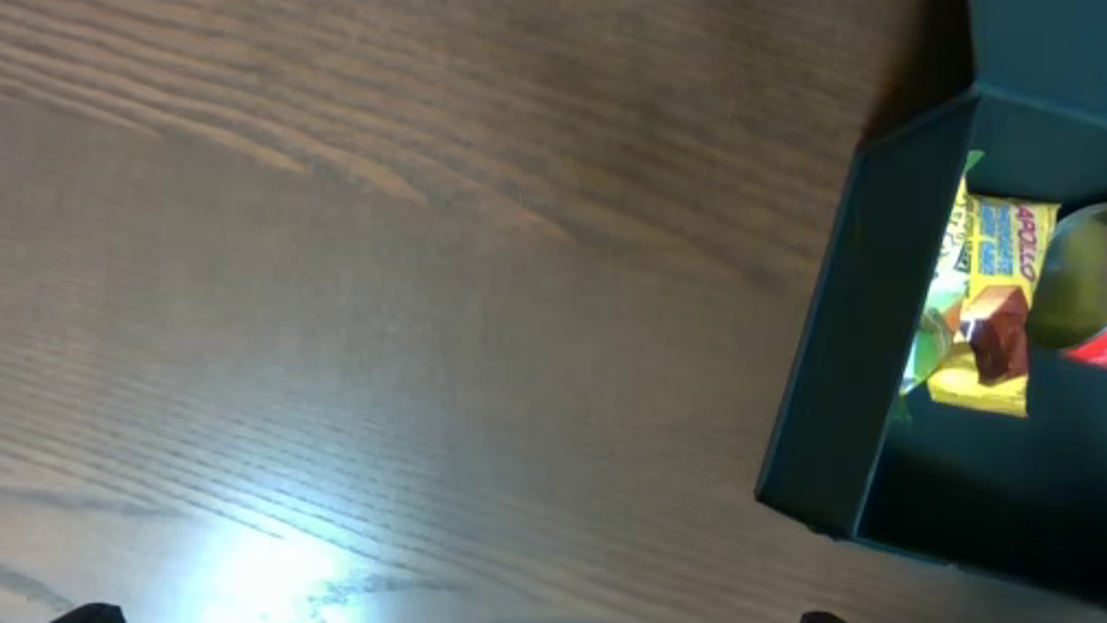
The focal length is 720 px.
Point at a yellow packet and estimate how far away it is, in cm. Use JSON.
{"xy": [1009, 224], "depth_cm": 32.5}
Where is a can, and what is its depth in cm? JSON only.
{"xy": [1088, 323], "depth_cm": 30.3}
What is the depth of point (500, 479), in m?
0.359
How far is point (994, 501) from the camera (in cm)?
35.5
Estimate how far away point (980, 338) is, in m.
0.321
